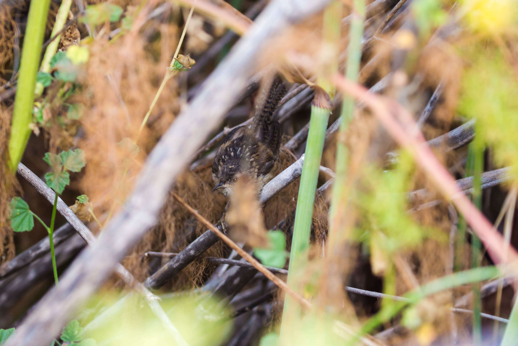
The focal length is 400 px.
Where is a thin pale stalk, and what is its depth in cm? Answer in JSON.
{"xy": [52, 240], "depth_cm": 36.3}
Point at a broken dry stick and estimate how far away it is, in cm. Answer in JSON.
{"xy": [245, 254], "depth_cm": 27.7}
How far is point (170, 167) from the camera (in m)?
0.196
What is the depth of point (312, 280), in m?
0.242
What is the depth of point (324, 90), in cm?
24.3
